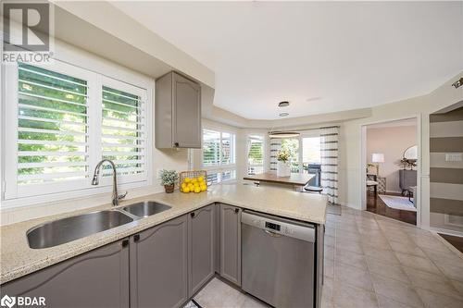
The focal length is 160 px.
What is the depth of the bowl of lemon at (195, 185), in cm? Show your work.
Endpoints: (180, 186), (207, 183)
Actual size ≈ 32.9 cm
Size in the image = √((207 − 180)² + (186 − 183)²) = 27 px
Depth = focal length × actual size ÷ size in the image = 160 × 32.9 ÷ 27 = 195.0 cm
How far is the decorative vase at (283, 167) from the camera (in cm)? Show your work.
Endpoints: (283, 160), (283, 177)
Actual size ≈ 33.4 cm
Size in the image = 177 − 160 = 17 px
Depth = focal length × actual size ÷ size in the image = 160 × 33.4 ÷ 17 = 314.4 cm
